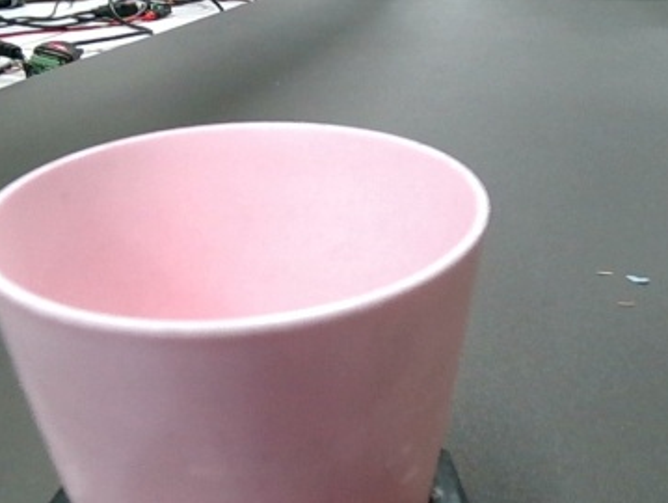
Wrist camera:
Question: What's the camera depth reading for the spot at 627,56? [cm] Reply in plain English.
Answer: Looking through the camera, the spot at 627,56 is about 60.8 centimetres away.

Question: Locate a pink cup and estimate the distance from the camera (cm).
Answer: 244,367, 8.0 centimetres

